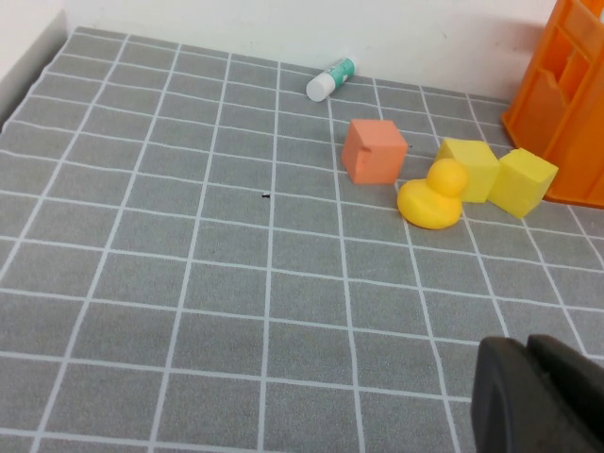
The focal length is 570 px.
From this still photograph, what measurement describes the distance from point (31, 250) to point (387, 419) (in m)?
0.227

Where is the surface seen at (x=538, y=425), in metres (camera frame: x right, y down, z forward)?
(0.032, 0.025, 0.076)

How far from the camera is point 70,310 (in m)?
0.316

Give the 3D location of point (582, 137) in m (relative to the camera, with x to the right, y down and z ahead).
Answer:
(0.221, -0.076, 0.448)

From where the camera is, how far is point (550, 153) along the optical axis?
0.478m

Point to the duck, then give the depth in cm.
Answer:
(432, 194), 42.3 cm

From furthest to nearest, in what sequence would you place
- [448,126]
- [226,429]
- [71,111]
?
[448,126] → [71,111] → [226,429]

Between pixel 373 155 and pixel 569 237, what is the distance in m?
0.170

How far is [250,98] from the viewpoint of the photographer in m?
0.527

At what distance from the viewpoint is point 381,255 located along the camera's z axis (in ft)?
1.301

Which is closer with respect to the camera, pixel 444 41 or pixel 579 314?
pixel 579 314

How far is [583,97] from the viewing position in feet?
1.451

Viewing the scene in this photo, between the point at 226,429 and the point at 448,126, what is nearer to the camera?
the point at 226,429

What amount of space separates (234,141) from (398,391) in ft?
0.820

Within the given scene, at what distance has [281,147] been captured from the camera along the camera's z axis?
1.561 ft

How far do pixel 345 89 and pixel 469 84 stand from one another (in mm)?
139

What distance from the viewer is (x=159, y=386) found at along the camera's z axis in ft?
0.952

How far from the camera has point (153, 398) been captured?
28.5 centimetres
